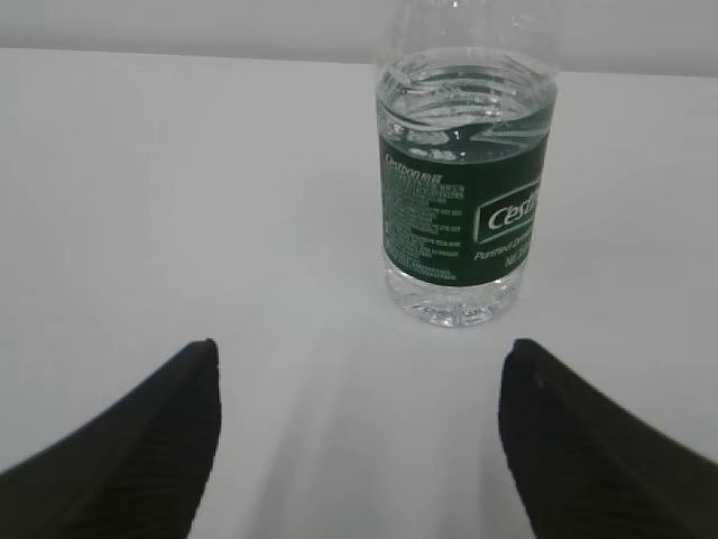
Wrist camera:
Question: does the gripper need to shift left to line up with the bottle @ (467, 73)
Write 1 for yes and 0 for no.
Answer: 0

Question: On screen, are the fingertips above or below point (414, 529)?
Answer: above

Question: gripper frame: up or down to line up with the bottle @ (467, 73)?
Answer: up

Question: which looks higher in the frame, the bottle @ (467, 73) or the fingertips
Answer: the bottle @ (467, 73)

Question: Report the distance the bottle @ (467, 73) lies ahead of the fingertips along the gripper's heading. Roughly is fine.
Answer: 7 cm

